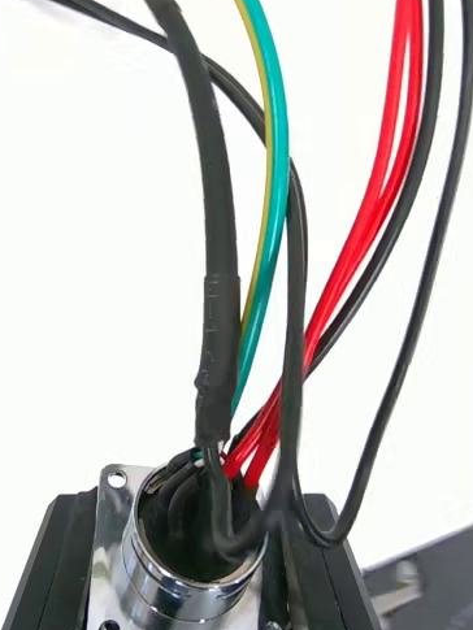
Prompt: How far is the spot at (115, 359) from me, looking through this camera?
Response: The distance from the camera to the spot at (115, 359) is 201 mm.

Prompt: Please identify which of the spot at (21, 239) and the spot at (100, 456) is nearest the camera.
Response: The nearer to the camera, of the spot at (21, 239) and the spot at (100, 456), is the spot at (21, 239).

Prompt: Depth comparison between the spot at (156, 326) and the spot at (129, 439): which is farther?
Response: In terms of distance to the camera, between the spot at (156, 326) and the spot at (129, 439) the larger belongs to the spot at (129, 439).

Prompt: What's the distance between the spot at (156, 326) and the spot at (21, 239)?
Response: The distance of the spot at (156, 326) from the spot at (21, 239) is about 57 mm.

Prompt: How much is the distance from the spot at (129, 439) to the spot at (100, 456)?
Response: The distance from the spot at (129, 439) to the spot at (100, 456) is 20 mm.

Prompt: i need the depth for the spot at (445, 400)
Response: The distance from the camera to the spot at (445, 400) is 210 mm.

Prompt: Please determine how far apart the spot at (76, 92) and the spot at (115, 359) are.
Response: The direct distance between the spot at (76, 92) and the spot at (115, 359) works out to 101 mm.

